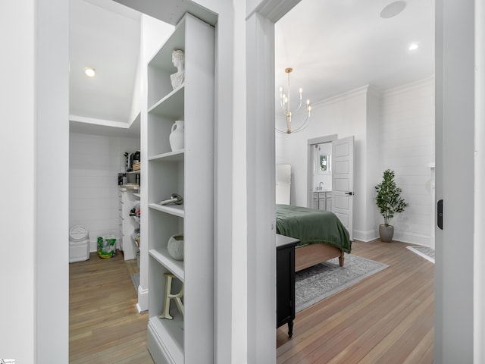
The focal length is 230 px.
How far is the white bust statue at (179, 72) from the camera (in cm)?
142.6
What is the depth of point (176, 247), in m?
1.46
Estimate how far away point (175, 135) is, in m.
1.48
